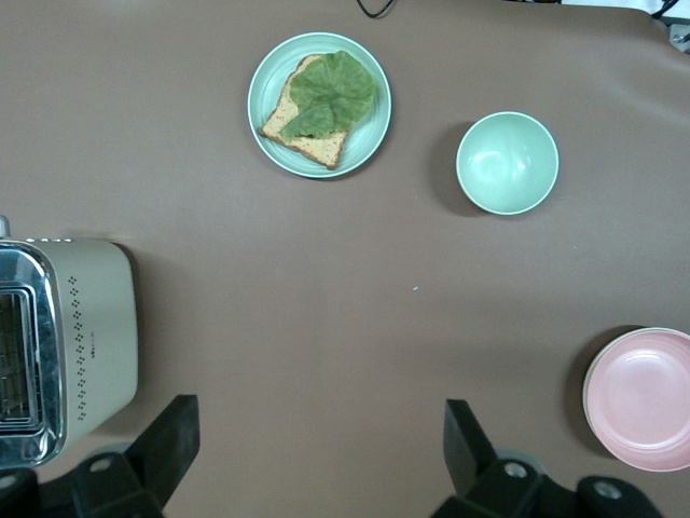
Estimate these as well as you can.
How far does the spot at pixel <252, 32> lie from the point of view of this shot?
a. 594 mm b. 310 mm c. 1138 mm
a.
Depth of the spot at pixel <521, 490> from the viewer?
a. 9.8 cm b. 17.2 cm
a.
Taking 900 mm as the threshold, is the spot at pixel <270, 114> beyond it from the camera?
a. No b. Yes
a.
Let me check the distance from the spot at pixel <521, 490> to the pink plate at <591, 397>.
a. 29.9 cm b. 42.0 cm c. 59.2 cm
c.
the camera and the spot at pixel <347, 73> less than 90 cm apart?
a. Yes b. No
a.
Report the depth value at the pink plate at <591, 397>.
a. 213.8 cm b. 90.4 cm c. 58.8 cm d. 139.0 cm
c.
